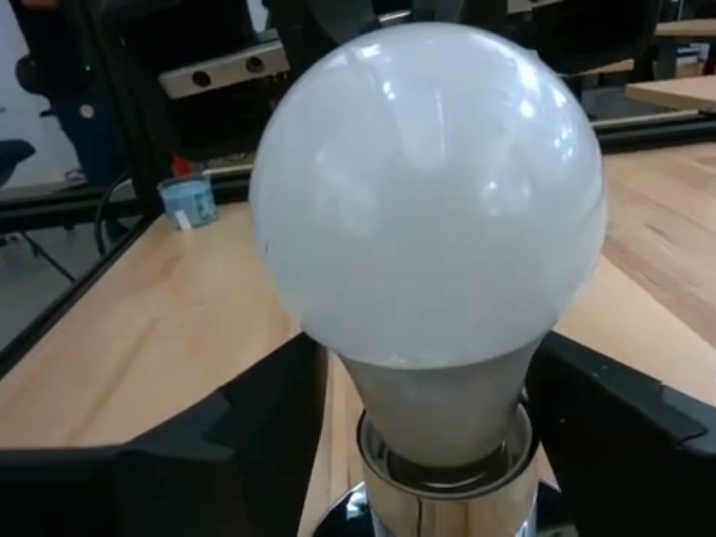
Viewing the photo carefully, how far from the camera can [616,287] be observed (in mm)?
286

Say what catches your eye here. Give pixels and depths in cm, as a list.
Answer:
- lightbulb (427,255): 5.9 cm

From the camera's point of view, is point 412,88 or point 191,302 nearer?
point 412,88

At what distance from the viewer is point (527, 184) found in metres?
0.059

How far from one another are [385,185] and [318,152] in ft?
0.033

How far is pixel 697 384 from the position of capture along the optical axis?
0.672 feet

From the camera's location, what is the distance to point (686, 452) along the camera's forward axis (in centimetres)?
5.5

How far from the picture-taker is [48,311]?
0.361 meters

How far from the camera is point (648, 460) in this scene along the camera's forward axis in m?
0.062

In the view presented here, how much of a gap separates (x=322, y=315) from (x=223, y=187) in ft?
1.643

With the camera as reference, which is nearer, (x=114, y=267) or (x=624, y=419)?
(x=624, y=419)

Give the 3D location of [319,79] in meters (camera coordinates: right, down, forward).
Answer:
(-0.005, -0.026, 0.066)

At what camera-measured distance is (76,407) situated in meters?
0.259

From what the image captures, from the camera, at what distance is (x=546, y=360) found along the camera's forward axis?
9.1cm

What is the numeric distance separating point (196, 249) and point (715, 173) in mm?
491

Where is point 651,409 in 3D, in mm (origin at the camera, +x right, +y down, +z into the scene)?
(41, 20, 65)
